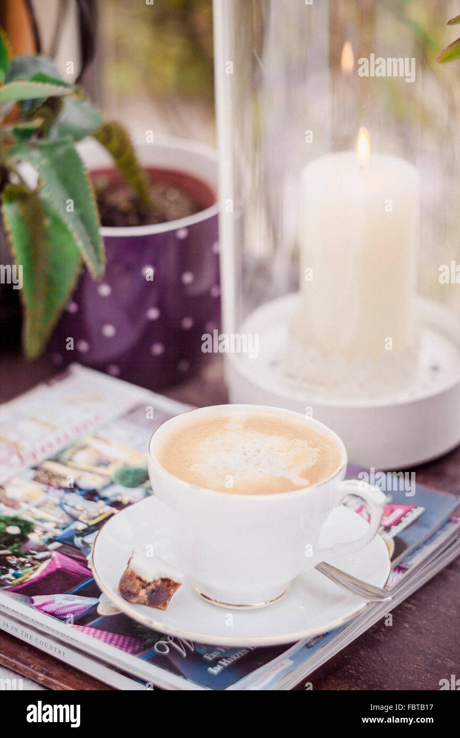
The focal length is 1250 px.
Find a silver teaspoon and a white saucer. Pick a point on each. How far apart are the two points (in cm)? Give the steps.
Silver teaspoon: at (353, 584), depth ≈ 63.0 cm
White saucer: at (236, 625), depth ≈ 62.1 cm
Gap across the image ≈ 6.2 cm
Depth gap = 63.0 − 62.1 = 0.9 cm
Straight-line distance = √(gap across the image² + depth gap²) = √(6.2² + 0.9²) = 6.3 cm
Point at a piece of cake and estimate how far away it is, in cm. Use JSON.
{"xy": [149, 581], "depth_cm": 64.0}
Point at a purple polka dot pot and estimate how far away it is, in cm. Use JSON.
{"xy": [150, 285], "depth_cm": 86.0}
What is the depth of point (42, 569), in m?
0.677
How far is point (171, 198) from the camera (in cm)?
91.2
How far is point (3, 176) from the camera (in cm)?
82.3
